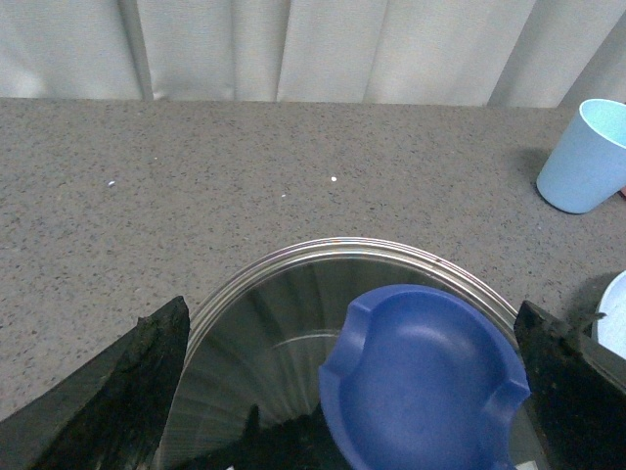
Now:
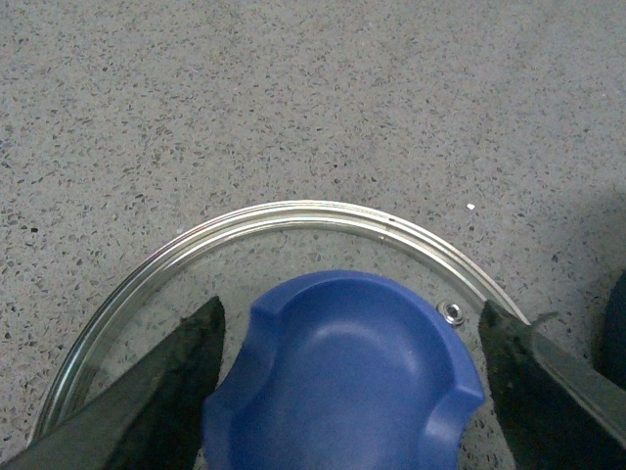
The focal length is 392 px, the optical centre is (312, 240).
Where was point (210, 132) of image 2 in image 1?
out of view
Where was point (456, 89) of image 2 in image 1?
[134, 225]
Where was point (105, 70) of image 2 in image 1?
out of view
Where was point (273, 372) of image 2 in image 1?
moved
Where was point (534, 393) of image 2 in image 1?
on the gripper
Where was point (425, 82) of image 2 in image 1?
[107, 224]
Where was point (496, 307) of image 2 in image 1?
on the gripper
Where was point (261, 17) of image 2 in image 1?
out of view
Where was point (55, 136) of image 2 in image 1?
out of view
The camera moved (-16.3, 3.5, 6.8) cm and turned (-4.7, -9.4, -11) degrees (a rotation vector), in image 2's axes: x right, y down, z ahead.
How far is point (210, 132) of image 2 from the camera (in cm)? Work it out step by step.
Same point in image 1: out of view, so can't triangulate
Depth ≈ 18.9 cm
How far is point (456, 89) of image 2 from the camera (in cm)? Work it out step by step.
Same point in image 1: (134, 225)
Lens distortion: small
With the camera's turn undone = (134, 225) rotated by (4.7, 9.4, 11) degrees = (214, 168)
Parallax in x = 214 - 456 = -242 px
Pixels from centre = 214 - 312 = -98 px
Depth = (focal length · move right - pixels from centre · move ahead) / parallax = (392 · (-16.3) - (-98) · 6.8) / (-242) = (-6389.6 - (-666.4)) / (-242) = -5723.2 / (-242) = 23.6 cm
